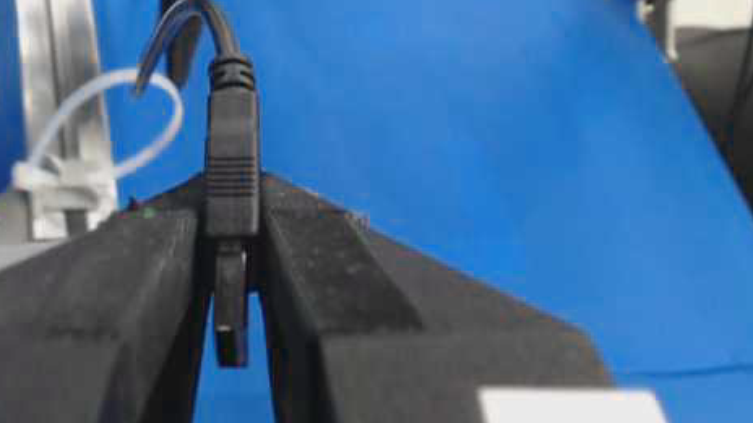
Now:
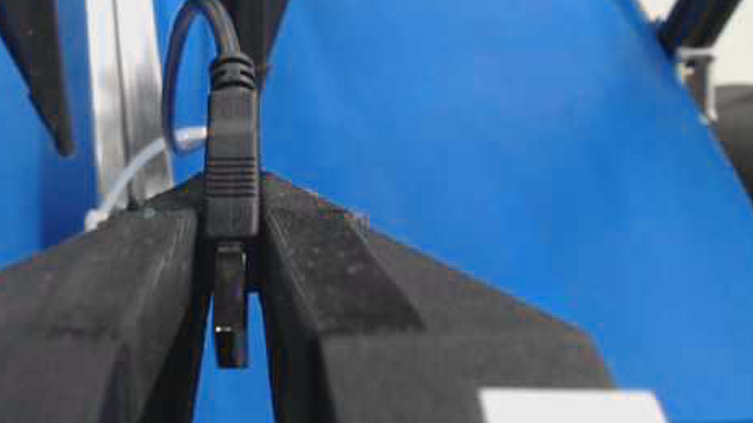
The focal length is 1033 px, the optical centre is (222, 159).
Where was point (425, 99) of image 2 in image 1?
[377, 40]
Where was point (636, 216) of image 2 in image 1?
[598, 161]
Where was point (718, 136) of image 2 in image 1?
[678, 77]
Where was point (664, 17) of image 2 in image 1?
out of view
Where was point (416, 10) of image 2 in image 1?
out of view
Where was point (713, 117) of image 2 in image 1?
[673, 57]
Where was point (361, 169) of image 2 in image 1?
[309, 115]
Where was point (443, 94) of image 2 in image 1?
[395, 35]
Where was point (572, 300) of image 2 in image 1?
[533, 251]
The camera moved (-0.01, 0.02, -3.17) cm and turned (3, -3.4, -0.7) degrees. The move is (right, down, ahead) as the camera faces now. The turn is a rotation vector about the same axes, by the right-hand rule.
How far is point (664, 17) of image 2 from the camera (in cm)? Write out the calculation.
In image 1: out of view, so can't triangulate
Estimated depth ~ 53.6 cm
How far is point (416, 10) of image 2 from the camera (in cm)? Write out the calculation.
In image 1: out of view, so can't triangulate
Estimated depth ~ 52.5 cm
